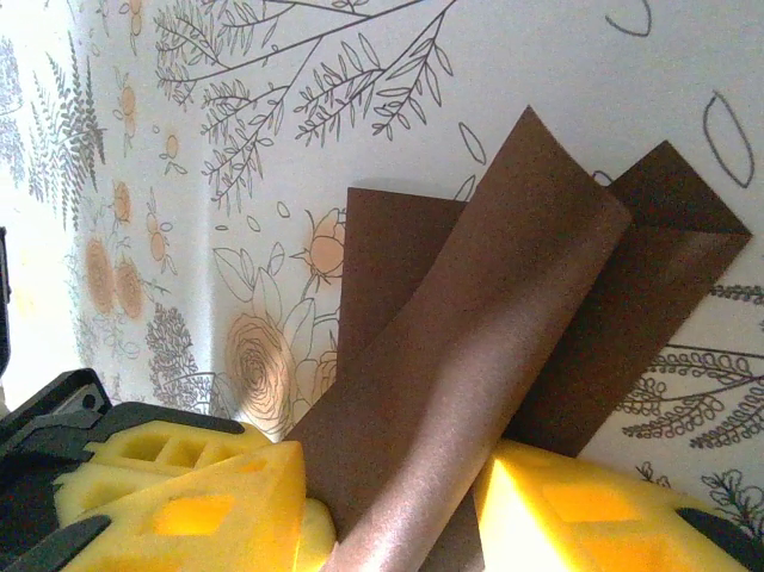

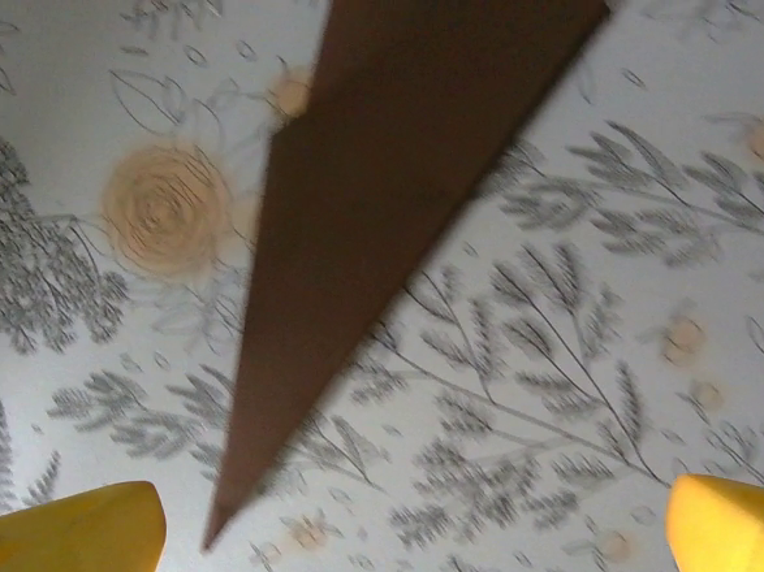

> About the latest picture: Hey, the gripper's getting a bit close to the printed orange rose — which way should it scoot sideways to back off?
Right.
